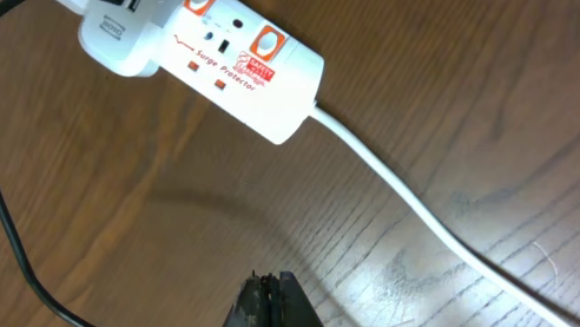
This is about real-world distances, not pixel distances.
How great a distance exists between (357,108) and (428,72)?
5.2 centimetres

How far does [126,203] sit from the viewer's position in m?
0.306

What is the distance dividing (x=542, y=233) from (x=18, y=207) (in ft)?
1.373

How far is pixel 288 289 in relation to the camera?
87mm

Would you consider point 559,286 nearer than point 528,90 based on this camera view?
No

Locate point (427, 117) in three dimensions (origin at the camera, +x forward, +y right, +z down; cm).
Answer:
(27.5, 9.5, -3.2)

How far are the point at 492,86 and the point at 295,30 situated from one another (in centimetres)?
13.8

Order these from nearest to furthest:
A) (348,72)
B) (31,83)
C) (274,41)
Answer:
1. (274,41)
2. (348,72)
3. (31,83)

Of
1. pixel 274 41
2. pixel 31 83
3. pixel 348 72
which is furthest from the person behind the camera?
pixel 31 83

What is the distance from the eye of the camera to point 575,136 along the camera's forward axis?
27.0cm

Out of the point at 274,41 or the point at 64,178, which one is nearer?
the point at 274,41

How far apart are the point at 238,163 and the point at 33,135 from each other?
177 mm

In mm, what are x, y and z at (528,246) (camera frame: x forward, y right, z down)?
(286, 170, 59)

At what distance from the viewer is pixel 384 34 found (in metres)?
0.267

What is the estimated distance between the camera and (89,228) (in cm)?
31.3

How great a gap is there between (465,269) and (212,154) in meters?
0.208

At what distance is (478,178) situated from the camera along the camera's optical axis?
0.919 ft

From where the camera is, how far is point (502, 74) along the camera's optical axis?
26.6cm

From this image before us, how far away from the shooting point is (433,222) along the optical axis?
28.0cm

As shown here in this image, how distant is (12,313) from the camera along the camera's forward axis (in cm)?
33.6

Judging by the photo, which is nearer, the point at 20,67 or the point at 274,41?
the point at 274,41

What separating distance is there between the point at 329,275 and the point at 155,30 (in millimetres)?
217

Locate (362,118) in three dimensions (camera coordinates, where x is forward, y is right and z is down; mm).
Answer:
(278, 51, -32)
